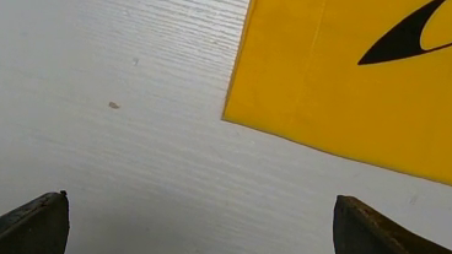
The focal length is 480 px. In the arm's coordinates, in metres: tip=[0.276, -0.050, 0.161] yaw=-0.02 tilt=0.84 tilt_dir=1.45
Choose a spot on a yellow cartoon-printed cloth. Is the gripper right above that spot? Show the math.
Yellow cartoon-printed cloth: pixel (428, 37)
Where the gripper would land: (181, 166)
Error right in the image ≈ 0.152 m
Error up in the image ≈ 0.081 m
Image right, in the arm's axes = (cos(yaw), sin(yaw)) = (cos(-0.02), sin(-0.02)) = (1.000, -0.020)
Image up, in the arm's axes = (-sin(yaw), cos(yaw)) = (0.020, 1.000)
Move = error right * image right + error up * image up = 0.152 * (1.000, -0.020) + 0.081 * (0.020, 1.000) = (0.154, 0.078) m
New position = tip + move = (0.276, -0.050) + (0.154, 0.078) = (0.430, 0.028) m
Distance to move = sqrt(0.154^2 + 0.078^2) = 0.173 m
Lined up (within 0.02 m)? 0.173 >= 0.02, so no
